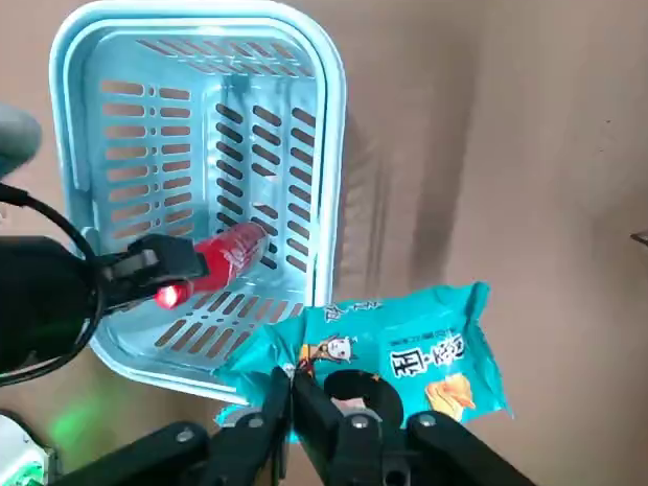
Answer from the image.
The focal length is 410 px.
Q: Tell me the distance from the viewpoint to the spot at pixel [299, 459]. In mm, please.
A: I'd estimate 590 mm.
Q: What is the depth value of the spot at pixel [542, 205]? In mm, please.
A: I'd say 427 mm.
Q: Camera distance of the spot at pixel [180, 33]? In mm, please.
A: The depth is 297 mm.
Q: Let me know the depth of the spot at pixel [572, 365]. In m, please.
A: The camera is 0.47 m from the spot at pixel [572, 365].
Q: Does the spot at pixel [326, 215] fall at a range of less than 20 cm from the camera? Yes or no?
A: no
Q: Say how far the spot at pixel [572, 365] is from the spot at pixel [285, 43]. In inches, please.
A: About 18 in, straight-line.
